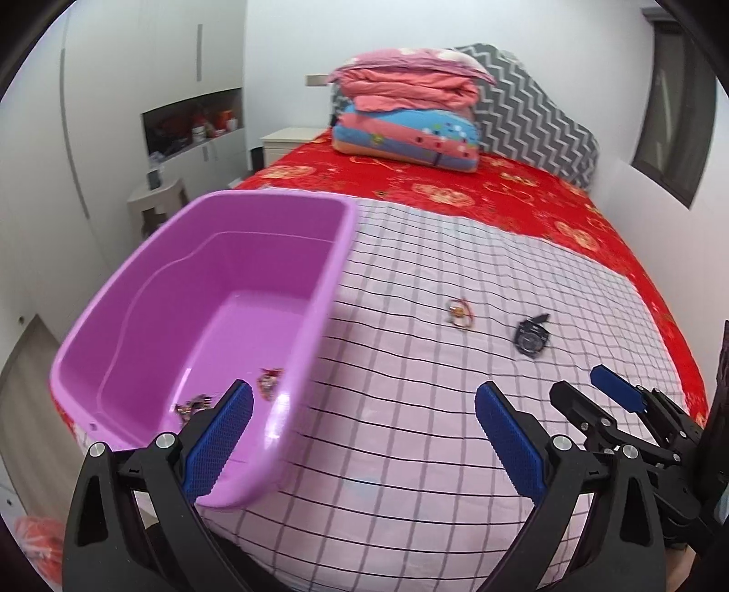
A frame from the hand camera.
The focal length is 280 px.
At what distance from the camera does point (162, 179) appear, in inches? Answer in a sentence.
Point (162, 179) appears at a camera distance of 41.3 inches.
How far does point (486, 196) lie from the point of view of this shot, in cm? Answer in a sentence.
From the viewpoint of this photo, point (486, 196) is 94.0 centimetres away.
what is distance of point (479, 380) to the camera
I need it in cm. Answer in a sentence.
Measured from the camera, point (479, 380) is 38.7 centimetres away.
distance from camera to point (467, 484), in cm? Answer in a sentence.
Point (467, 484) sits 27.3 centimetres from the camera.
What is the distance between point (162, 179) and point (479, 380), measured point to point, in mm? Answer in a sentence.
The distance separating point (162, 179) and point (479, 380) is roughly 1577 millimetres.
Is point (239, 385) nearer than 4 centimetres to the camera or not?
No.
